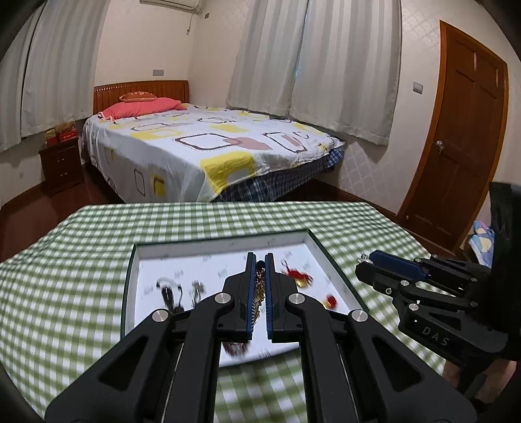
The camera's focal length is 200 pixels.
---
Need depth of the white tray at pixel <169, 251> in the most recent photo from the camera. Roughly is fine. about 31 cm
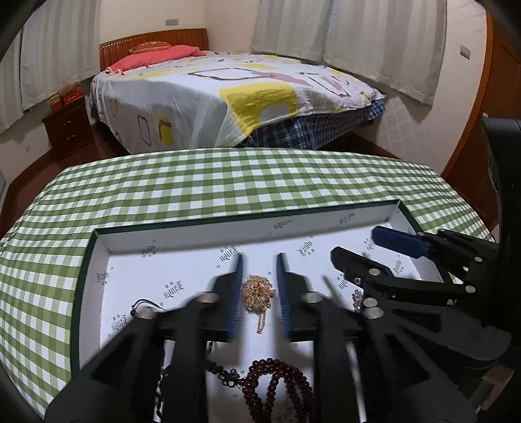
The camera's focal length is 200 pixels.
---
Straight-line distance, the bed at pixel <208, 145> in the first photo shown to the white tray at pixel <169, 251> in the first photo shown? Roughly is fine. about 47 cm
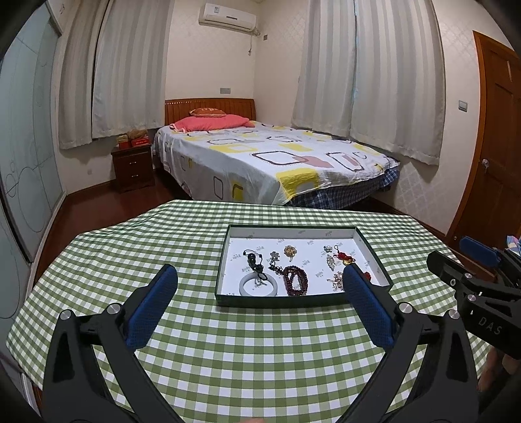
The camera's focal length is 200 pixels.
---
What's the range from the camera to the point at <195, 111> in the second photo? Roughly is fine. about 36 cm
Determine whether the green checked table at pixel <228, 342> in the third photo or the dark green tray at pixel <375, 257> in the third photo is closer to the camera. the green checked table
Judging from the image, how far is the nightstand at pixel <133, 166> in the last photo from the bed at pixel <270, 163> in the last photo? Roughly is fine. about 171 cm
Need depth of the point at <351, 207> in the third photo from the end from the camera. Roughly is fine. about 62 cm
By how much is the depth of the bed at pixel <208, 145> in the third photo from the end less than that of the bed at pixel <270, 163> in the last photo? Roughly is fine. 15 cm
